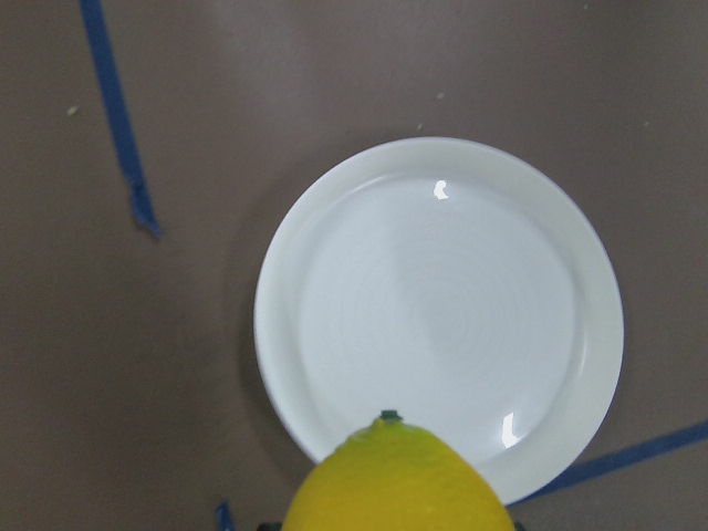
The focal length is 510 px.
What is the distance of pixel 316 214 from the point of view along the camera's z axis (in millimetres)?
268

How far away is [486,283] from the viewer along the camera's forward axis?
0.922 feet

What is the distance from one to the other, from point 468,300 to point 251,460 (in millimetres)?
139

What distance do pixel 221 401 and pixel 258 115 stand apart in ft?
0.49

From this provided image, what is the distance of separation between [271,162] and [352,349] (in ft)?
0.35

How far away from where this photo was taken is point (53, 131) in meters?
0.26

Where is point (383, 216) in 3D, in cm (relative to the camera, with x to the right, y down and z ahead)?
(1.5, -2.8, 27.6)

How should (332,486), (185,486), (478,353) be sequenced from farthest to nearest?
(478,353)
(185,486)
(332,486)

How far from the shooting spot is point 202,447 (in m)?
0.25

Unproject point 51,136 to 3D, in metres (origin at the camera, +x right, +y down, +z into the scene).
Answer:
(-0.150, -0.065, 0.255)

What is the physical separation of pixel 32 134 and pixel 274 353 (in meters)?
0.16

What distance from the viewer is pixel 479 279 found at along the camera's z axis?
0.28 m

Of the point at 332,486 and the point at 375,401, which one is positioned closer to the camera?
the point at 332,486

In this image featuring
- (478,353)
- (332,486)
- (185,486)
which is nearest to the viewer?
(332,486)

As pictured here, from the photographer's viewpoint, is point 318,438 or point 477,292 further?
point 477,292

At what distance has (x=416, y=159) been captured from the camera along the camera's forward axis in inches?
10.85

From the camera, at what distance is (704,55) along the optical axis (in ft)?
1.07

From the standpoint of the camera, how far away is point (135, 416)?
9.82 inches

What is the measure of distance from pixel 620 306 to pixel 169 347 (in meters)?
0.24

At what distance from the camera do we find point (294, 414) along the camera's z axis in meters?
0.25

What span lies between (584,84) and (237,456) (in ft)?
0.94

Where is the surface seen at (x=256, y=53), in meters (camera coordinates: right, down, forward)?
(-0.053, -0.115, 0.276)

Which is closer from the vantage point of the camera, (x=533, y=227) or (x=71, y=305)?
(x=71, y=305)
